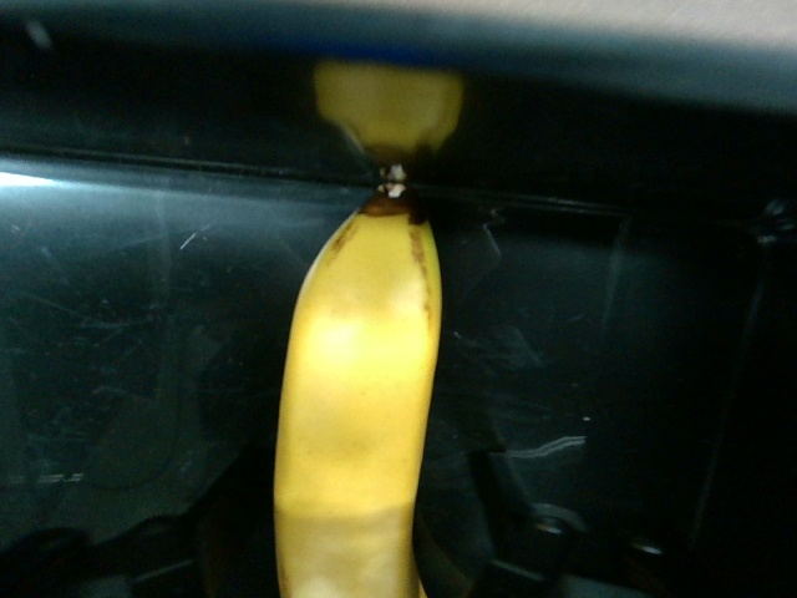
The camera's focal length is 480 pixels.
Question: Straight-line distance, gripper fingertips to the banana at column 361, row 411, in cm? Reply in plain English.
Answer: The gap from the gripper tips to the banana at column 361, row 411 is around 7.6 cm.

